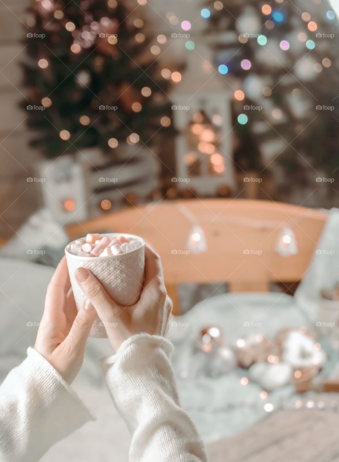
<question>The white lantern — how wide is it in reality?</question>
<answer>about 0.17 m</answer>
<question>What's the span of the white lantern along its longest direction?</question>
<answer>about 0.48 m</answer>
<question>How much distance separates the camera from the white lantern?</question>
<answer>about 2.04 m</answer>
